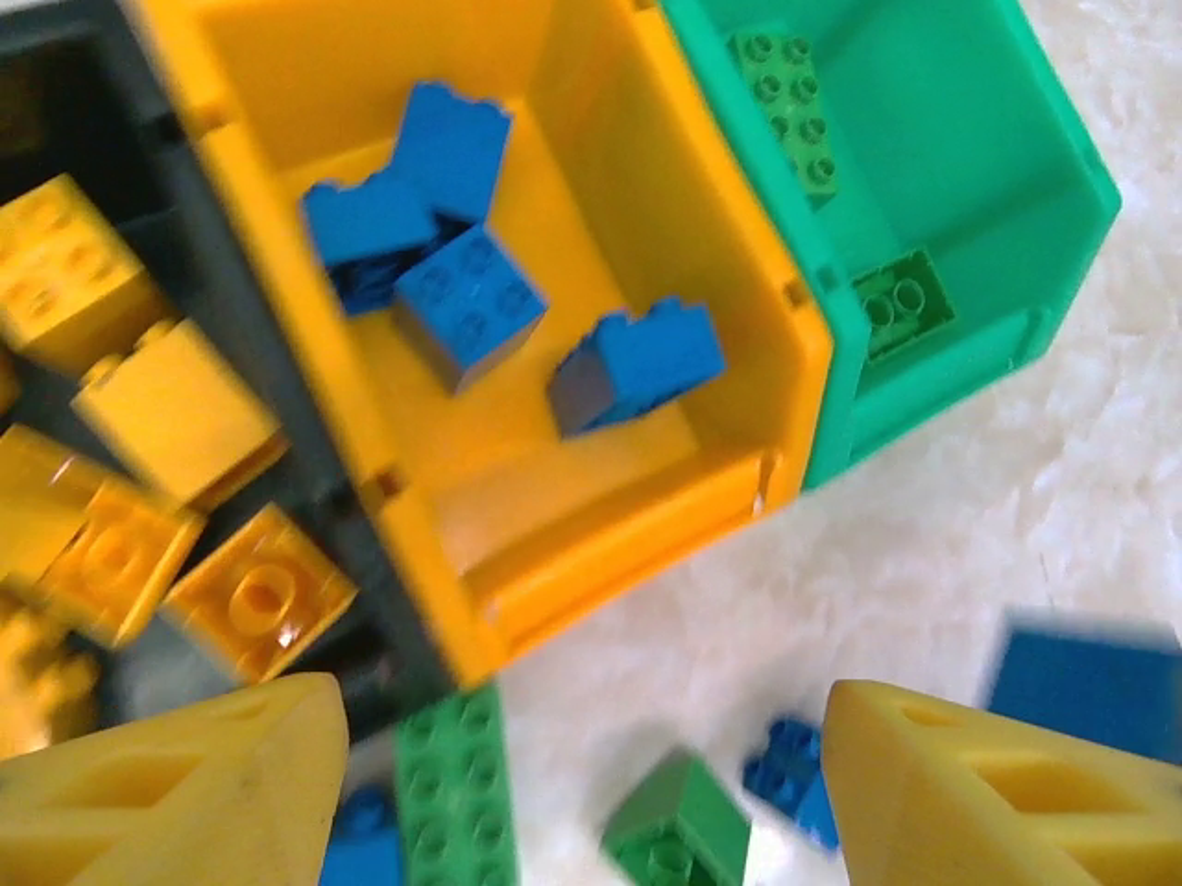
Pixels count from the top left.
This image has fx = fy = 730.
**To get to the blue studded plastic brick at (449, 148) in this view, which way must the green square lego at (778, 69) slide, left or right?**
left

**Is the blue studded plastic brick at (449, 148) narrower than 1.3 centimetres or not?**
No

